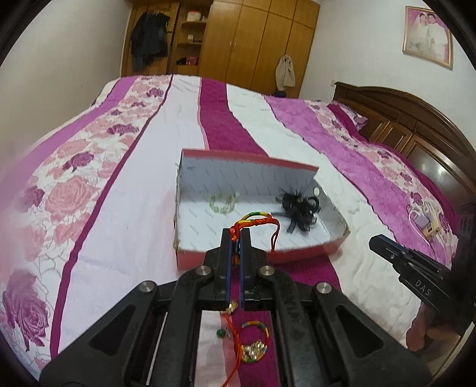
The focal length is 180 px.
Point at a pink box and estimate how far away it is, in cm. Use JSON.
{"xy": [292, 255], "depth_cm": 22.8}
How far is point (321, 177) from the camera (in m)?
0.492
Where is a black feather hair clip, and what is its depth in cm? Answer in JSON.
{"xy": [299, 208], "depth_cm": 31.0}
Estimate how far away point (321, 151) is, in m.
0.698
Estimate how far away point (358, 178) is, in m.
0.571
